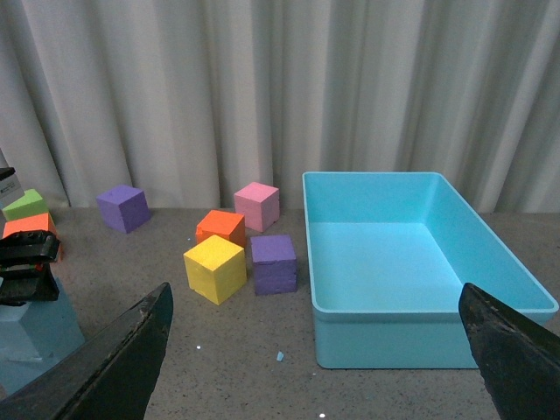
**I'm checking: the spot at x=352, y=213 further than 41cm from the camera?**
yes

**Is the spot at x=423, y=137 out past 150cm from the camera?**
no

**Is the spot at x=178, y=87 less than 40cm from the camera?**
no

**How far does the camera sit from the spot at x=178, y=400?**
Maybe 35.4cm.

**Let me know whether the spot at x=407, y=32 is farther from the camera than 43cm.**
yes

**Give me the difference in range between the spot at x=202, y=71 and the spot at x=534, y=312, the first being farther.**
The gap is 26.6cm.

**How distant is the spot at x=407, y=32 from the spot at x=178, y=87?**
roughly 37.9cm

